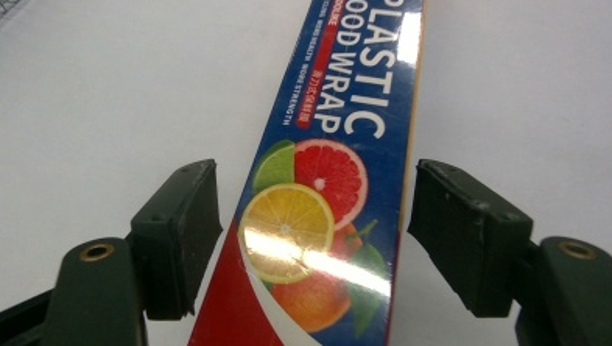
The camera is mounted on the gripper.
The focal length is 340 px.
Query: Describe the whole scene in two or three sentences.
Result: A long blue and red box of plastic food wrap, printed with pictures of citrus fruit, lies on a plain, pale surface. The black fingers of a gripper are on either side of it, and light reflects off its glossy front. A bit of something dark and thin shows in the top left corner.
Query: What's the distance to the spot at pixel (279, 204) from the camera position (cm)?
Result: 11 cm.
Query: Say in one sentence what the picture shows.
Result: The picture shows a plastic food wrap box with citrus fruit printed on it, lying on a pale surface between two black gripper fingers.
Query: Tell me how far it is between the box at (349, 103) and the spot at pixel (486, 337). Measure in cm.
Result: 11 cm.
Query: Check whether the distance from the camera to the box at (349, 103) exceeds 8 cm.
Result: Yes.
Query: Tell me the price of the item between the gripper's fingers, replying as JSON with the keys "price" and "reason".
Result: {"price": null, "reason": "No price is visible in the photo, so it can't be told."}
